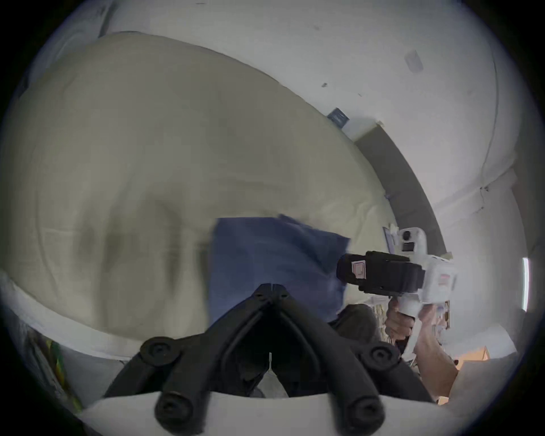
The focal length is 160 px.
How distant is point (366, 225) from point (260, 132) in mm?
474

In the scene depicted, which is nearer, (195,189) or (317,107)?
(195,189)

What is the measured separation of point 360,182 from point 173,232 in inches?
31.11

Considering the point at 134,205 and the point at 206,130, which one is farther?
the point at 206,130

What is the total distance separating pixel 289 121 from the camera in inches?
19.38

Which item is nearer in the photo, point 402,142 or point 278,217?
point 278,217

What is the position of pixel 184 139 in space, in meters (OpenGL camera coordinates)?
(-0.137, 0.124, -0.208)

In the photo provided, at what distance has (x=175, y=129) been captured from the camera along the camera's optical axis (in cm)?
20.2

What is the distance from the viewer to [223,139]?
0.850 feet

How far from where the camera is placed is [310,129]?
0.59 meters

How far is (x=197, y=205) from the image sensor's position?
0.19 meters

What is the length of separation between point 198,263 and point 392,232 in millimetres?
985

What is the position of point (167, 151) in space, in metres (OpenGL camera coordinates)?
(-0.148, 0.095, -0.183)

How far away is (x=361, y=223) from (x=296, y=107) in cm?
60.6

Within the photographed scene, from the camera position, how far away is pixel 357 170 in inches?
30.25

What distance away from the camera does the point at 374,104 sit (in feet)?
3.07

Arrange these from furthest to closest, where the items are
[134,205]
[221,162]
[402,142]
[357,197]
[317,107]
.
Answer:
[402,142] → [317,107] → [357,197] → [221,162] → [134,205]

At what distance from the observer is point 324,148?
585 mm

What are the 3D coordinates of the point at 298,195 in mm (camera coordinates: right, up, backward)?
(53, 48, -328)

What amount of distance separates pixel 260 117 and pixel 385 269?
432 mm

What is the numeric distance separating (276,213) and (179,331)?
0.22 m

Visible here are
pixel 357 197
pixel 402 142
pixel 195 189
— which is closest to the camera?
pixel 195 189

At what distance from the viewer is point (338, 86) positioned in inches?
33.04
